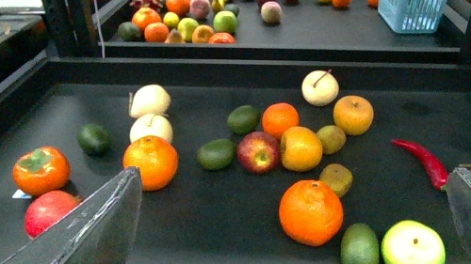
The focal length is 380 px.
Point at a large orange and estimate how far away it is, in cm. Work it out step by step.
Position in the image: (310, 211)
Endpoints: (288, 188), (332, 237)
Size in the image = √((332 - 288)² + (237 - 188)²) = 66 px
Real size ≈ 9.6 cm
Distance = focal length · real size / size in the image = 380 · 9.6 / 66 = 55.3 cm
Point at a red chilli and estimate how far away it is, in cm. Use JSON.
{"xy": [423, 160], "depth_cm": 71.6}
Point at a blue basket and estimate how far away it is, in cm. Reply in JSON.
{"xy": [414, 0], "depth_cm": 125.6}
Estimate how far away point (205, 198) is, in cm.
65.7
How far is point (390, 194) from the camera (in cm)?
66.3
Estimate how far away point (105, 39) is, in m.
1.234
